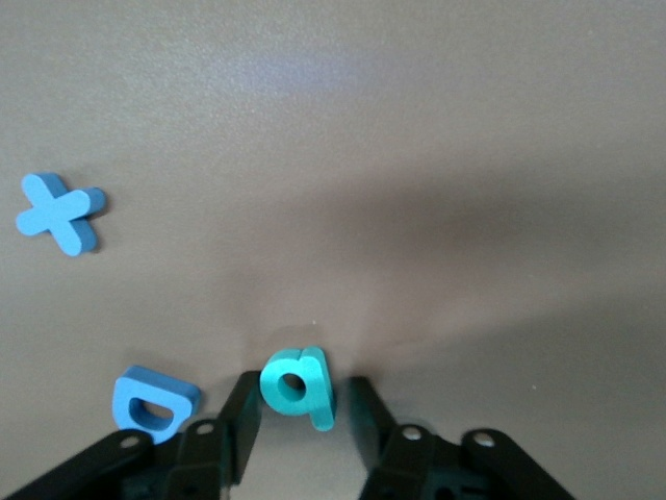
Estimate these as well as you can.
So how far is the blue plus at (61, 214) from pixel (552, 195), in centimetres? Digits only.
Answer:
16.3
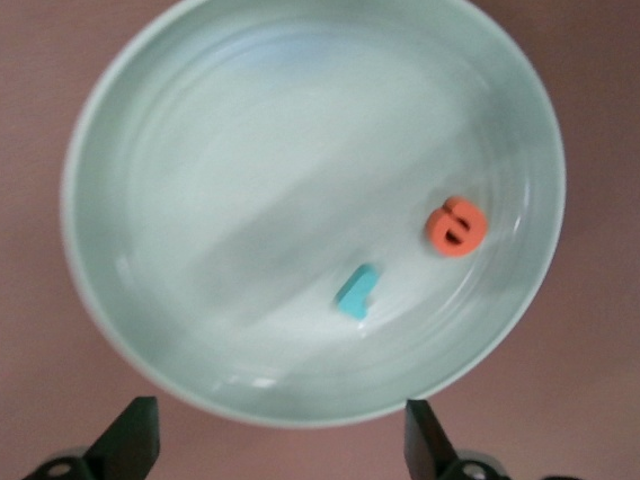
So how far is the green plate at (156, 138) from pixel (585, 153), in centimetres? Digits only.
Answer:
18.6
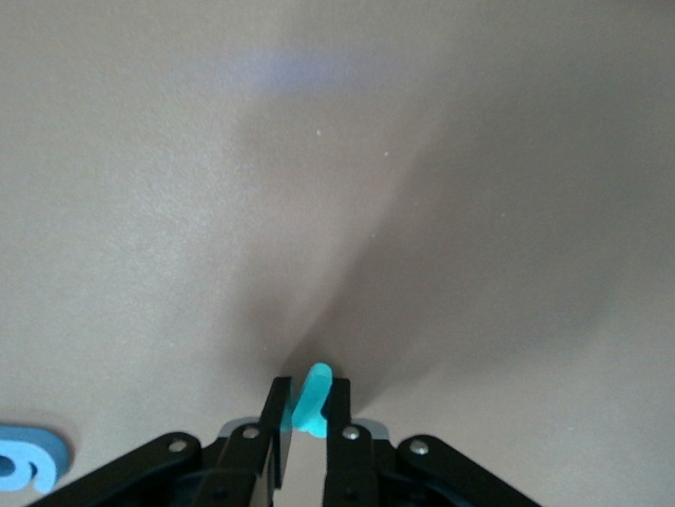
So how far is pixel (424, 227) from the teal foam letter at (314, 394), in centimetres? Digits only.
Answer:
7.2
